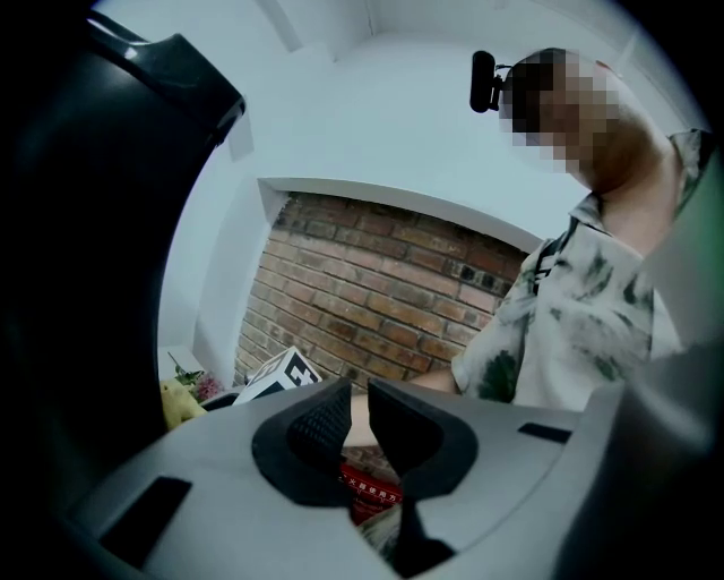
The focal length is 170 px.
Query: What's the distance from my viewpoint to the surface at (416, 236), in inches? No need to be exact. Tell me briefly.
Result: The distance between the lens and the surface at (416, 236) is 20in.
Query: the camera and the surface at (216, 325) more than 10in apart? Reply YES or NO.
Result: YES
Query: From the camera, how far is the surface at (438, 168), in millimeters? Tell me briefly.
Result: In this image, the depth of the surface at (438, 168) is roughly 339mm.
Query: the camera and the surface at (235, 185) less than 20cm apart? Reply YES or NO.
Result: NO
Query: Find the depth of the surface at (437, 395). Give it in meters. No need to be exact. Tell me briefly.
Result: From the viewpoint of this photo, the surface at (437, 395) is 0.07m away.
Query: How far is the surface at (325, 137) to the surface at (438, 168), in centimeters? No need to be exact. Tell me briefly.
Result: Measured point to point, the surface at (325, 137) and the surface at (438, 168) are 36cm apart.
